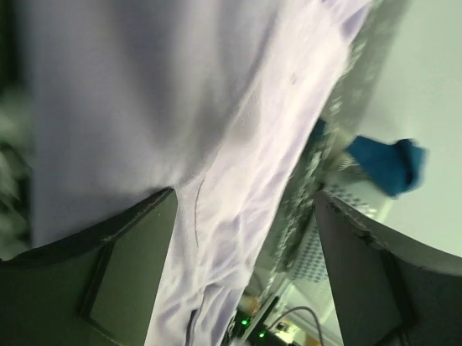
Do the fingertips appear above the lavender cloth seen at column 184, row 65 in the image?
no

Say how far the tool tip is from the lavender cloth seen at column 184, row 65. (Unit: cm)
6.2 cm

